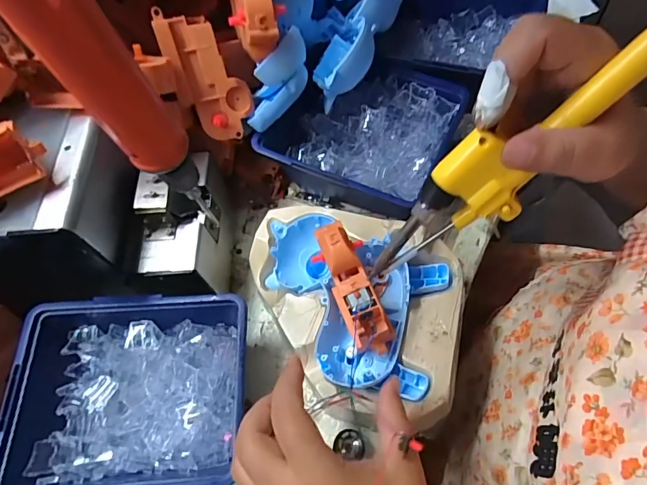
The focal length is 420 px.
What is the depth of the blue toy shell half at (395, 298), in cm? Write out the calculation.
Edges: (269, 242), (453, 282)
True span: about 15.4 cm
Span in the image = sqrt((453 - 269)^2 + (282 - 242)^2) = 188 px
Depth = focal length * true span / span in the image = 420 * 15.4 / 188 = 34.4 cm
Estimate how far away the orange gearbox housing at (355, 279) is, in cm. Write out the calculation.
Edges: (321, 226), (382, 353)
True span: about 10.2 cm
Span in the image = sqrt((382 - 321)^2 + (353 - 226)^2) = 141 px
Depth = focal length * true span / span in the image = 420 * 10.2 / 141 = 30.4 cm
